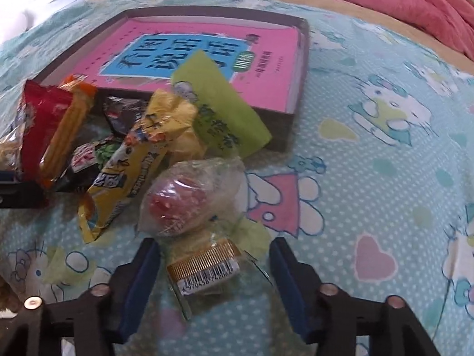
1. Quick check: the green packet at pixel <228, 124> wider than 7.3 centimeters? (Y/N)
N.
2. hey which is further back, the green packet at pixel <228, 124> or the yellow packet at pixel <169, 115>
The green packet.
